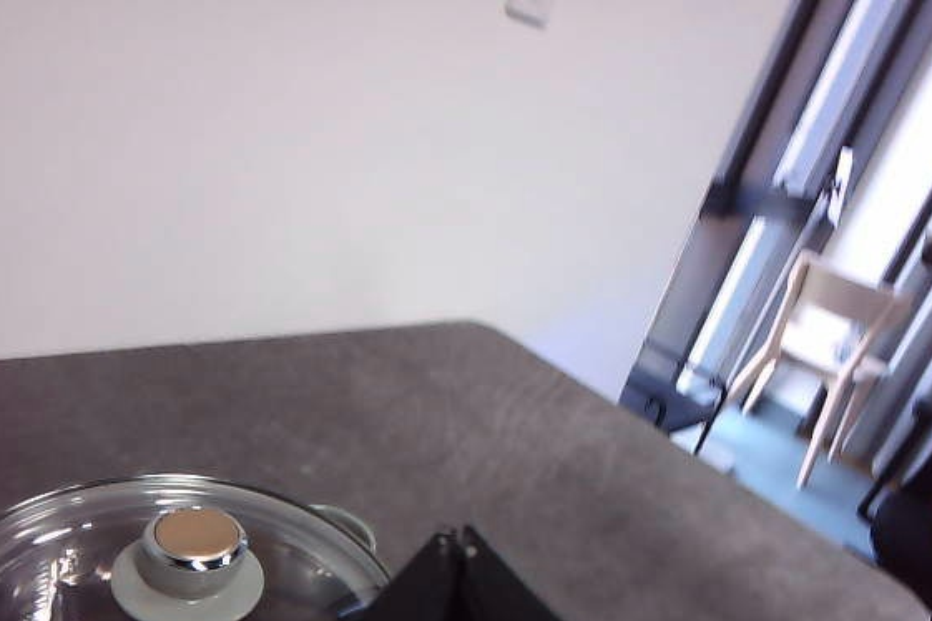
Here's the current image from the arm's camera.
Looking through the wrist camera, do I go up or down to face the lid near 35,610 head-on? down
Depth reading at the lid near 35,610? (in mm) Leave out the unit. 383
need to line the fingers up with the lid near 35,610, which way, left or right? left
